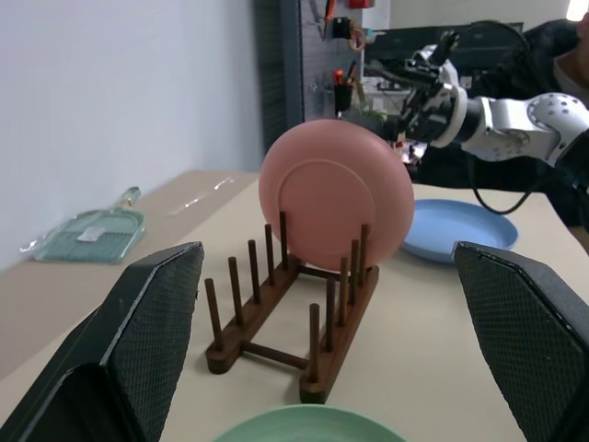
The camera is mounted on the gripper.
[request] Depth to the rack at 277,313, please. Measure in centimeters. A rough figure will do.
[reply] The depth is 40 centimeters.
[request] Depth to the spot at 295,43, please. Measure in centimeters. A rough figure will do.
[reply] The depth is 110 centimeters.
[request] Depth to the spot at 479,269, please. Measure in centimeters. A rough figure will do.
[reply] The depth is 9 centimeters.
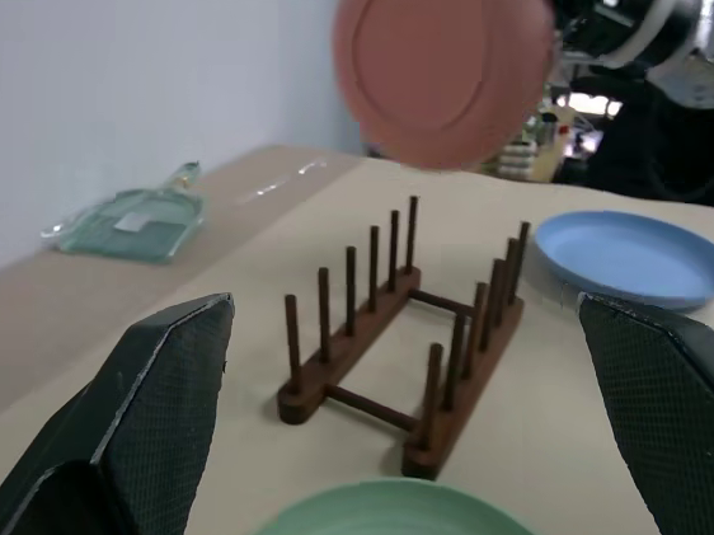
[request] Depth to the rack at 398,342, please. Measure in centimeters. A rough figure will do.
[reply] The depth is 41 centimeters.
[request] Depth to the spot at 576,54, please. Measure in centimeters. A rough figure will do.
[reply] The depth is 35 centimeters.
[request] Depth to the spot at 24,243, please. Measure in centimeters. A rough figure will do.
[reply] The depth is 54 centimeters.
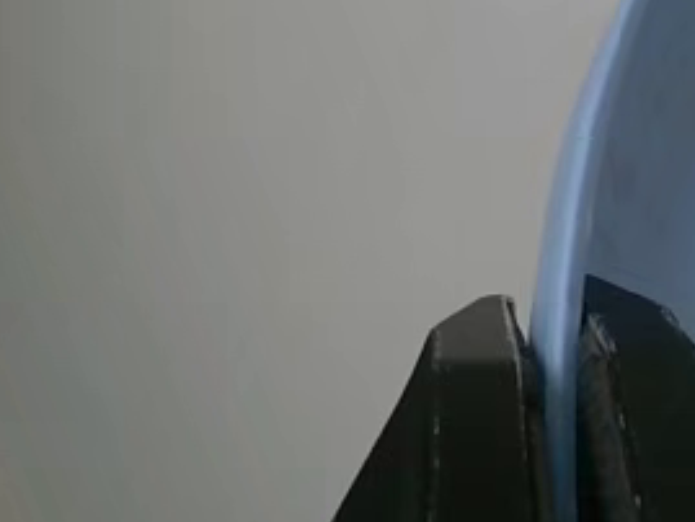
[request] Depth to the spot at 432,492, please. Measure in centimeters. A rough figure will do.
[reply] The depth is 7 centimeters.
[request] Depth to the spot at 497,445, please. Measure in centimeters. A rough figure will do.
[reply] The depth is 7 centimeters.
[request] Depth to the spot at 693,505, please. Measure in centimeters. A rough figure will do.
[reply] The depth is 7 centimeters.
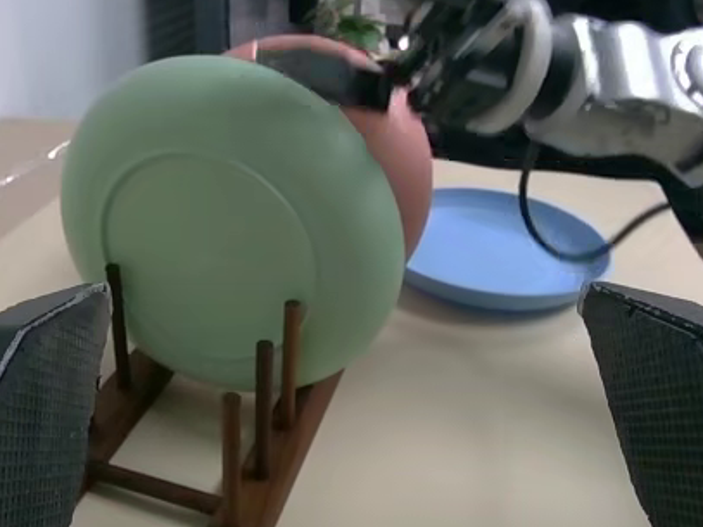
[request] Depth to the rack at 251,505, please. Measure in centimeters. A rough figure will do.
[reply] The depth is 30 centimeters.
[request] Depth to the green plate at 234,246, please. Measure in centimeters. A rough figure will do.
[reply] The depth is 31 centimeters.
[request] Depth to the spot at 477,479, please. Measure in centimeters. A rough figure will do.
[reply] The depth is 36 centimeters.
